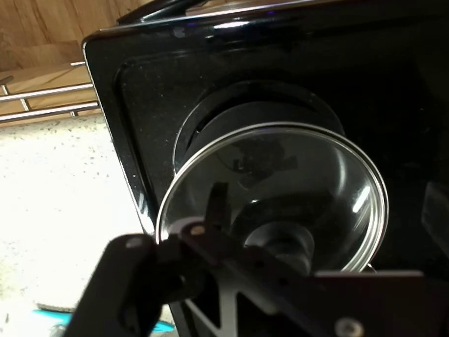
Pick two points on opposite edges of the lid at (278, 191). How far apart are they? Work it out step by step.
True size ≈ 17.8 cm
Edge pixels: (178, 172), (386, 212)
Size in the image = √((386 - 178)² + (212 - 172)²) = 212 px
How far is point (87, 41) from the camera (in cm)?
31.6
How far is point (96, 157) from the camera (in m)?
0.421
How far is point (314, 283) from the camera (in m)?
0.084
